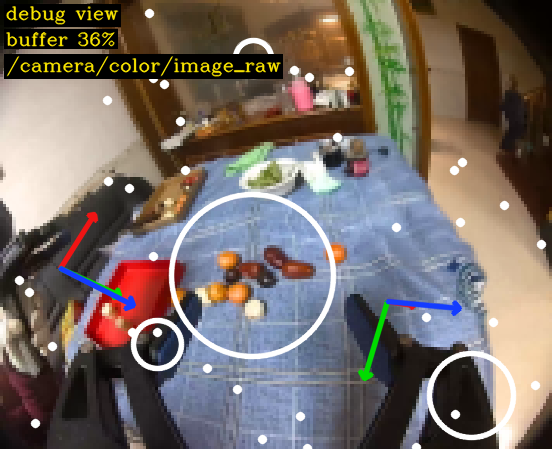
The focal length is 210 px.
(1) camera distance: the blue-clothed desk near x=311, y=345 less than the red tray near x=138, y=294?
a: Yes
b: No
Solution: a
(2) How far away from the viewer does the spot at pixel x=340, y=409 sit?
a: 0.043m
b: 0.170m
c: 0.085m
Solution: b
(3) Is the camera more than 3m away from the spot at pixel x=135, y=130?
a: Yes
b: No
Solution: b
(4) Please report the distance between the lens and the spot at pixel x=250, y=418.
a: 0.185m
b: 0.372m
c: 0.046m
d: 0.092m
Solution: a
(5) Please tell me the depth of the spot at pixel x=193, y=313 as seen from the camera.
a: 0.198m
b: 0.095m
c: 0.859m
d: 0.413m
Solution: b
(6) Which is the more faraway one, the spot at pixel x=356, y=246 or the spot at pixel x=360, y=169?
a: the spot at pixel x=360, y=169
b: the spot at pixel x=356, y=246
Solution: a
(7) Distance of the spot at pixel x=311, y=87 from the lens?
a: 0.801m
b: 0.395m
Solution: a
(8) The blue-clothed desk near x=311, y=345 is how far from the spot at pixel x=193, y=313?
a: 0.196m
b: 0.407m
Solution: a
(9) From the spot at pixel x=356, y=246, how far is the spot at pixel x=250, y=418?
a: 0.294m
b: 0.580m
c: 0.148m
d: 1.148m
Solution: a
